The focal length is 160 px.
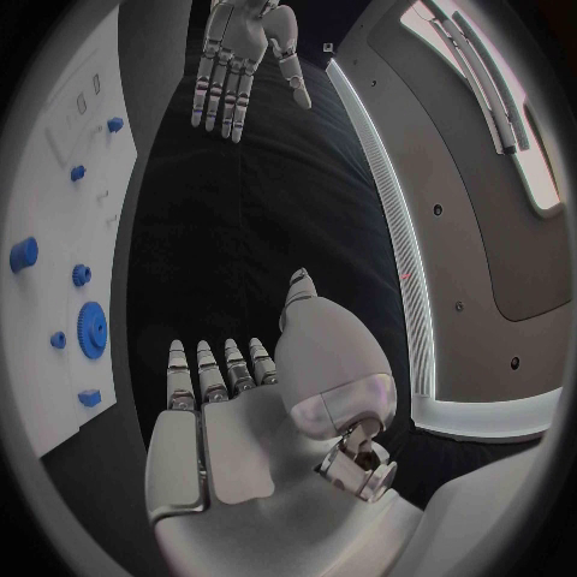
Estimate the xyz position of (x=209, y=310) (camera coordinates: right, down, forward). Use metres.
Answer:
(-0.240, 0.058, 0.485)

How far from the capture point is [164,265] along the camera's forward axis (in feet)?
1.520

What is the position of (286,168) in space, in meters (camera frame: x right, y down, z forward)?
(0.012, -0.488, 0.743)

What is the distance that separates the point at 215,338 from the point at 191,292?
0.476ft

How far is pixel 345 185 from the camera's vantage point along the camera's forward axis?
2.983 feet

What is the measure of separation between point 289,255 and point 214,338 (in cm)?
36.7

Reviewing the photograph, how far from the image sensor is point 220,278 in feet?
1.708

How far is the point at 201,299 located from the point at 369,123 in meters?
1.980

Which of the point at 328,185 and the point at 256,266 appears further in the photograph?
the point at 328,185

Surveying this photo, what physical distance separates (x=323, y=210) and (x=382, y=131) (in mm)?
1267

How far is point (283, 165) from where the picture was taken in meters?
0.741

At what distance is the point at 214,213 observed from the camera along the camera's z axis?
22.10 inches

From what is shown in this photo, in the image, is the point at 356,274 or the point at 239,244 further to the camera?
the point at 356,274

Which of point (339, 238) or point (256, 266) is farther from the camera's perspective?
point (339, 238)

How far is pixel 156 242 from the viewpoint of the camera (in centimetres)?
46.3

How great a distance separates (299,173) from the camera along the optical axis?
30.31 inches

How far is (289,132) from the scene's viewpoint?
84.9 centimetres
